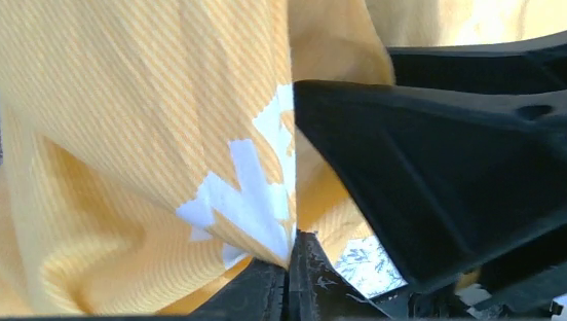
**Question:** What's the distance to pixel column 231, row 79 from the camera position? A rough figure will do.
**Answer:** The depth is 11cm.

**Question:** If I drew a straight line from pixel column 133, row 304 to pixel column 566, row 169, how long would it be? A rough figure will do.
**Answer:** That's roughly 14cm.

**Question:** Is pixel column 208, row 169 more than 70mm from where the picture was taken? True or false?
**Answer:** True

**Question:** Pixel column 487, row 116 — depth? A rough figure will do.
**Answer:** Estimated at 11cm.

